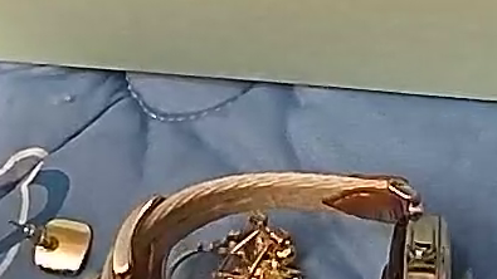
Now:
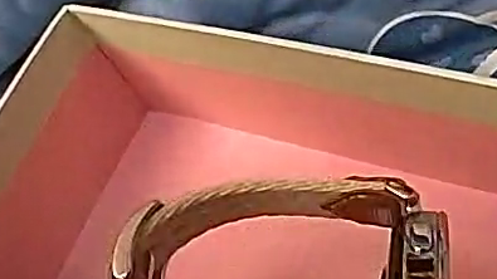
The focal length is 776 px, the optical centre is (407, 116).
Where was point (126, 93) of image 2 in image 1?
out of view
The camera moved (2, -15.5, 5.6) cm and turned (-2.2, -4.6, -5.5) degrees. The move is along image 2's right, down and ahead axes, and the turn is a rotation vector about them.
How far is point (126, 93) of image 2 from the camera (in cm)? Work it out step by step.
Match in image 1: out of view, so can't triangulate
Estimated depth ≈ 21.1 cm
